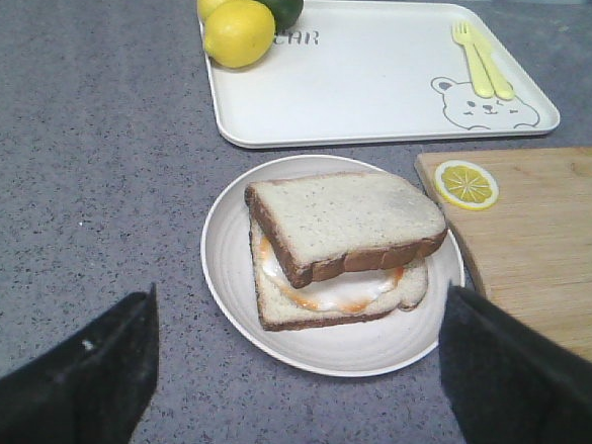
the spot at pixel (557, 234) distance from viewpoint - 0.44 meters
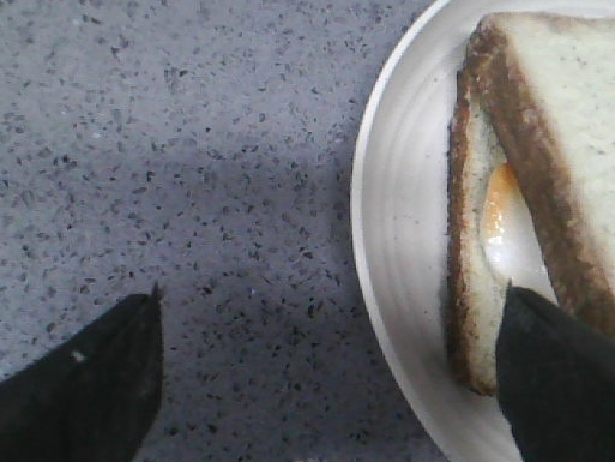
the brown-crusted egg sandwich near (579, 196) distance from viewpoint - 0.15 meters
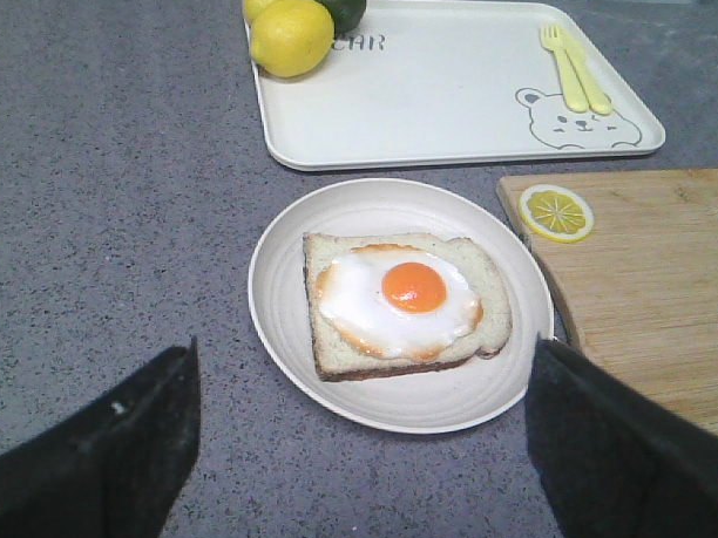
the sandwich near (407, 300) distance from viewpoint - 0.37 meters
